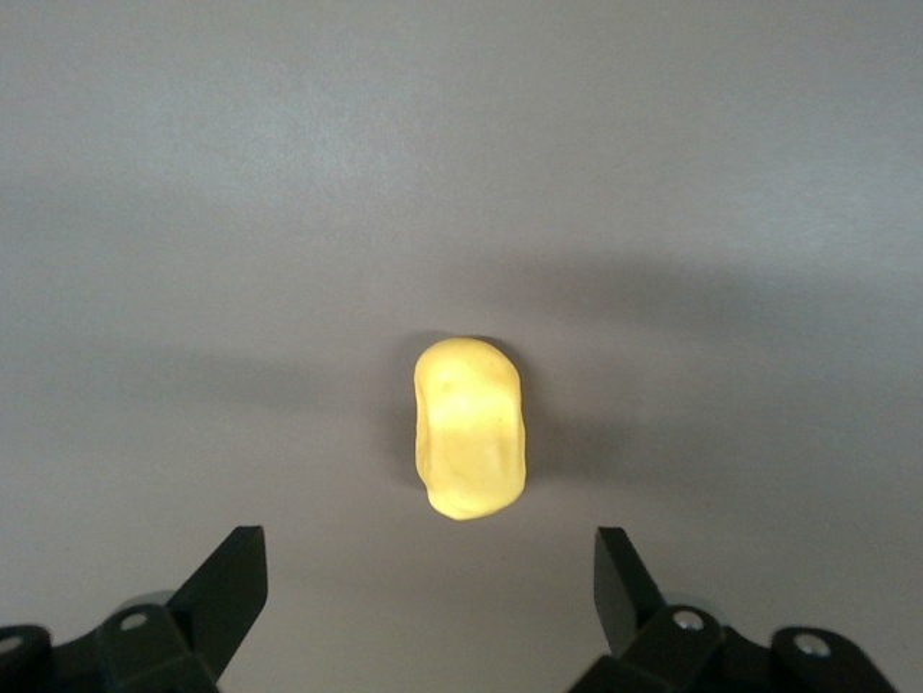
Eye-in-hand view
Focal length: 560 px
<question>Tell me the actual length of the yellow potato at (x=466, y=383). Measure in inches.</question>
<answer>It measures roughly 3.4 in.</answer>
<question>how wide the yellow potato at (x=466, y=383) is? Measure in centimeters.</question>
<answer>Roughly 5.1 cm.</answer>
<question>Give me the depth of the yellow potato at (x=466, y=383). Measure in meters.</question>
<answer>The yellow potato at (x=466, y=383) sits about 0.258 m away.</answer>
